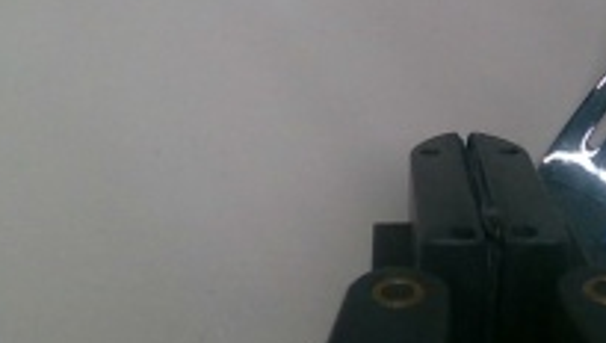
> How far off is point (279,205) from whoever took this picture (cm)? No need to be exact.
12
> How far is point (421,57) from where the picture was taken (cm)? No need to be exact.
12
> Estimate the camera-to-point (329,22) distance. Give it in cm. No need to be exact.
12
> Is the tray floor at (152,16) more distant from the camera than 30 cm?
no
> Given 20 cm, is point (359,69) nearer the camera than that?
yes
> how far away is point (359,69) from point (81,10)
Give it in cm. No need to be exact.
6
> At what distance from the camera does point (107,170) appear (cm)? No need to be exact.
13
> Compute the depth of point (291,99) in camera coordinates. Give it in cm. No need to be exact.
12
